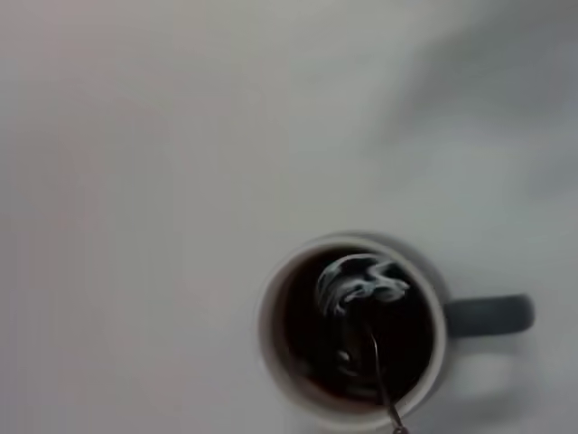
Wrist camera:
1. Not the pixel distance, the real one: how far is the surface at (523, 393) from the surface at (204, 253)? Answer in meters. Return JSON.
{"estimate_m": 0.193}
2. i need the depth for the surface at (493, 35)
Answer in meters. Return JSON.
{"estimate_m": 0.311}
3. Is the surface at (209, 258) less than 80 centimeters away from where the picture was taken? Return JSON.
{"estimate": true}
